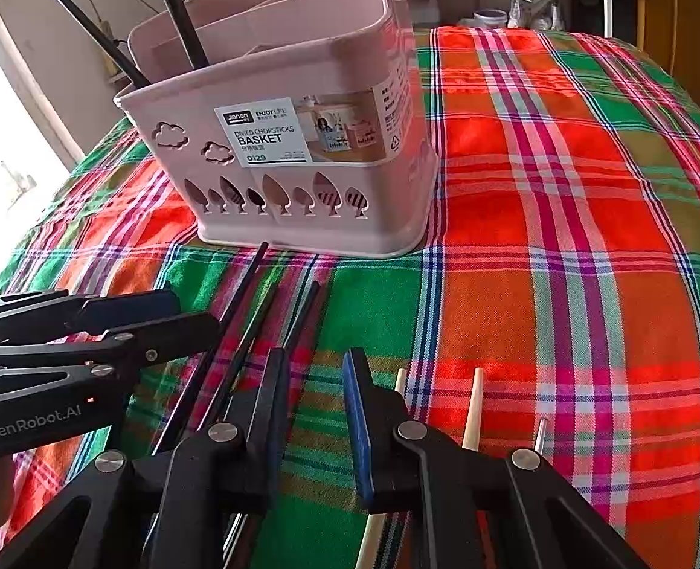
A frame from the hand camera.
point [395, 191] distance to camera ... 16 centimetres
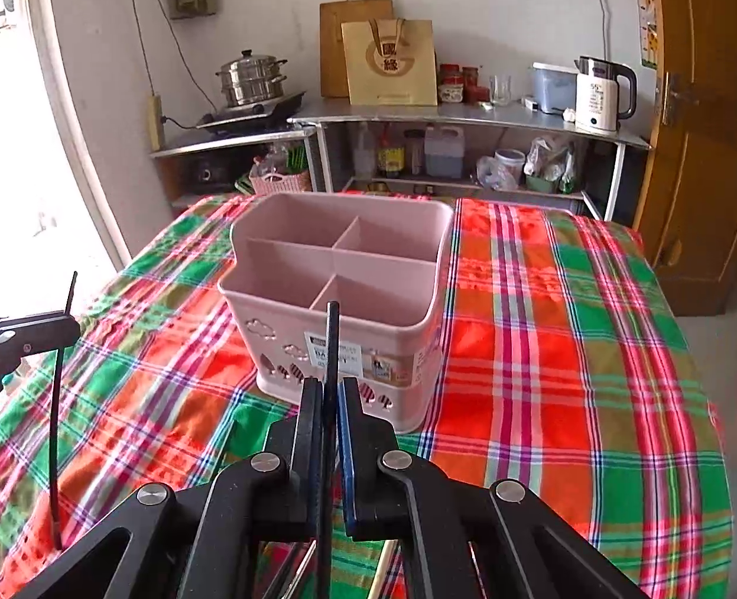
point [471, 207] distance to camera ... 53 centimetres
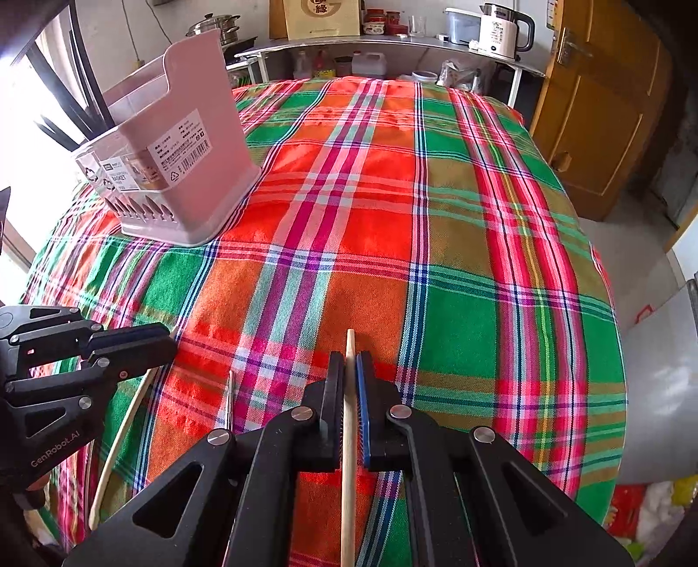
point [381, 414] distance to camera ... 8 centimetres
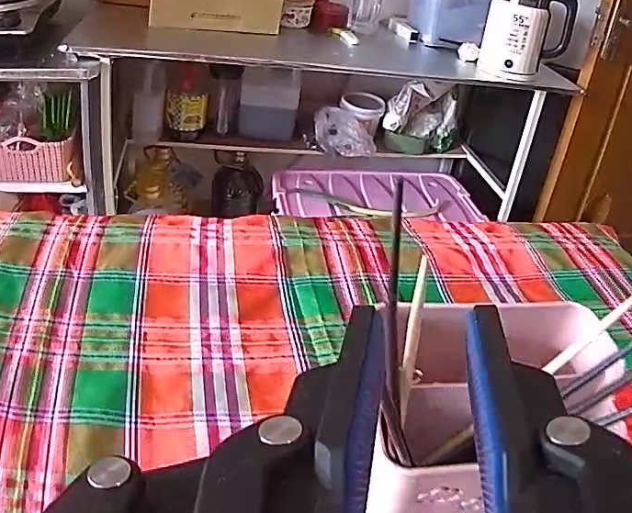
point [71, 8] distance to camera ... 133 centimetres
